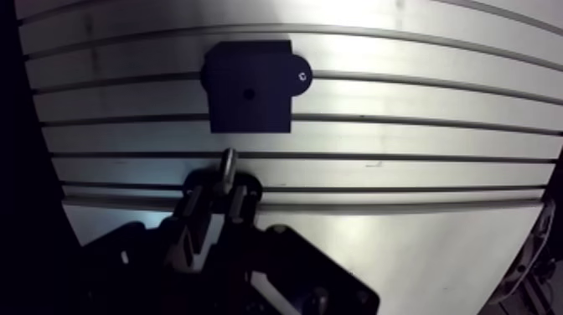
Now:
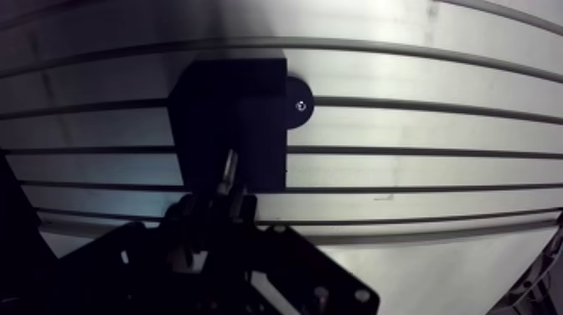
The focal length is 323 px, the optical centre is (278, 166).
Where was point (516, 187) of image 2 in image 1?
[495, 160]
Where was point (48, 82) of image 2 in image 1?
[94, 58]
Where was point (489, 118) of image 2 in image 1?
[460, 91]
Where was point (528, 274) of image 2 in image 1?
[520, 257]
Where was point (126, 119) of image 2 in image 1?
[160, 90]
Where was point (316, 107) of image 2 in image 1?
[314, 80]
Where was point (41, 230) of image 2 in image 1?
[64, 204]
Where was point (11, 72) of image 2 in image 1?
[60, 50]
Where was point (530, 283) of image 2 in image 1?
[524, 267]
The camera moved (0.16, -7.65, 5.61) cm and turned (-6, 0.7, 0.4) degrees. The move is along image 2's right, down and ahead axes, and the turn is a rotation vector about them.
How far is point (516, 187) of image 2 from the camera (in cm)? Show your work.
Same point in image 1: (495, 160)
Lens distortion: too large to triangulate
Estimated depth ≈ 32.4 cm
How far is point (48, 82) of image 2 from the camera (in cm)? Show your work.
Same point in image 1: (94, 58)
Lens distortion: too large to triangulate
Estimated depth ≈ 24.3 cm
